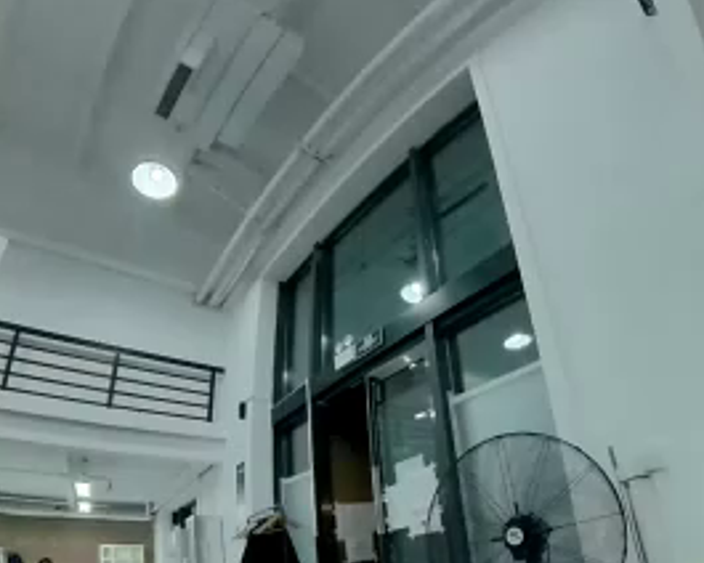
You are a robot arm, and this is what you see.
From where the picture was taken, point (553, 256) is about 6.1 ft away.
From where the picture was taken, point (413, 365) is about 9.6 ft away.
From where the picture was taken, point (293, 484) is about 12.8 ft away.
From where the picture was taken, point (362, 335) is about 12.3 ft away.
